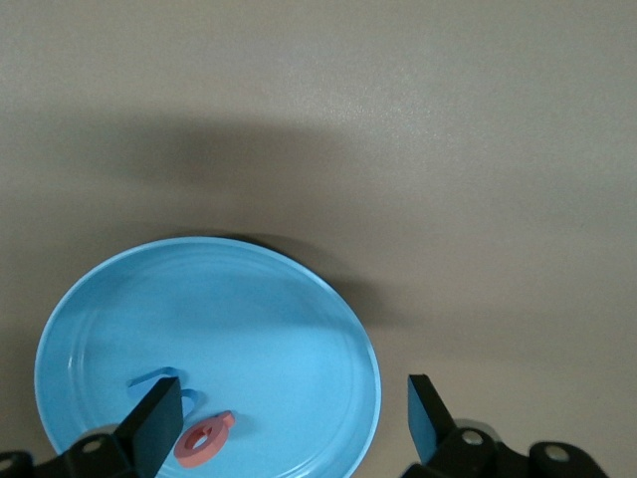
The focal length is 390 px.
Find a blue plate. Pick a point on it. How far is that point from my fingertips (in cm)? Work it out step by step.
Where the fingertips would meet: pixel (295, 380), depth ≈ 16.4 cm
Blue plate: pixel (249, 319), depth ≈ 22.9 cm
Forward = object depth − fingertip depth = 22.9 − 16.4 = 6.5 cm
Right of the fingertips ≈ -3.2 cm
Down from the fingertips ≈ -1.3 cm
Straight-line distance = √(forward² + right² + down²) = √(6.5² + (-3.2)² + (-1.3)²) = 7.4 cm
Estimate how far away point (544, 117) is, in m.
0.208
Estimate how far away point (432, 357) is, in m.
0.243
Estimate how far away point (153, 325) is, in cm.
22.8
